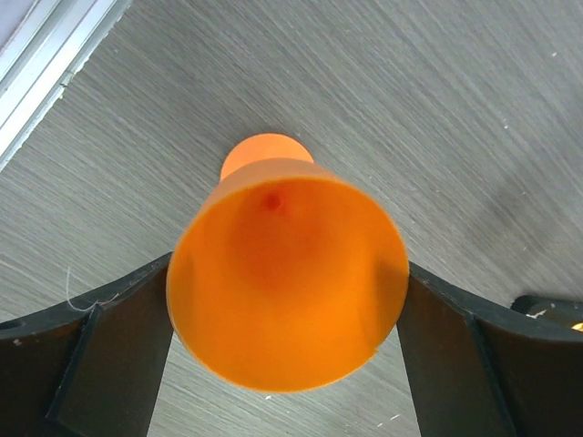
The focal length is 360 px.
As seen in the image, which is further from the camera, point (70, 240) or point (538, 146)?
point (538, 146)

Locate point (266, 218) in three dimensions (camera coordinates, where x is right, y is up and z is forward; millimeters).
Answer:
(-12, 1, 169)

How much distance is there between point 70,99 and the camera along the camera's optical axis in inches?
9.49

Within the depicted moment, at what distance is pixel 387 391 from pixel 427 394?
275mm

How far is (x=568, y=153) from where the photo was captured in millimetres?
331

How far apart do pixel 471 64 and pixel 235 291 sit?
27.5cm

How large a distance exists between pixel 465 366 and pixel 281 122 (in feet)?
0.733

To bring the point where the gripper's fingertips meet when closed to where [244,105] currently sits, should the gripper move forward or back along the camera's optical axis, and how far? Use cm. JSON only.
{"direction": "forward", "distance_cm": 11.5}

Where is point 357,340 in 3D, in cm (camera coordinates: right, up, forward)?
(2.5, -4.6, 13.6)

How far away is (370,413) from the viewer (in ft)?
1.152

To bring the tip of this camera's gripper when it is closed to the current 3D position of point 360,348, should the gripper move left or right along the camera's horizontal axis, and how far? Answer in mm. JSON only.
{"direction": "right", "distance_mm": 28}

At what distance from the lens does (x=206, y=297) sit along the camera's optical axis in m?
0.136

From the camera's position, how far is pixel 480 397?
3.05 inches

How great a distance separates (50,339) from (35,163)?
232 mm

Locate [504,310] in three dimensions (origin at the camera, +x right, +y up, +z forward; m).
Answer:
(0.053, -0.023, 0.088)

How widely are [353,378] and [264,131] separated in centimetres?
24.1

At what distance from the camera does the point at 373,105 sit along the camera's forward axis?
11.16 inches

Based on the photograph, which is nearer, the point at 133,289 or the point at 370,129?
the point at 133,289

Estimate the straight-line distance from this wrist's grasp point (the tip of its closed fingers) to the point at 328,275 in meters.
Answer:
0.020

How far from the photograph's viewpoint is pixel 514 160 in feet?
1.052

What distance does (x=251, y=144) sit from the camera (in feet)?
0.875

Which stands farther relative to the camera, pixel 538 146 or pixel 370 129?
pixel 538 146

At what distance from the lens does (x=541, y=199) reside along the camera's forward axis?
1.102 ft

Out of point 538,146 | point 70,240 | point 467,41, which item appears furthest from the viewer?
point 538,146

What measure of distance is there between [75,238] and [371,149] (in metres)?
0.238

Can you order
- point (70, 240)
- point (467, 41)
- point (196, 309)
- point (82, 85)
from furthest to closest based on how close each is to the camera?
point (467, 41)
point (70, 240)
point (82, 85)
point (196, 309)

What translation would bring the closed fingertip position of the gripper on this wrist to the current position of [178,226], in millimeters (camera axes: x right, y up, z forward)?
(-85, 12, 125)
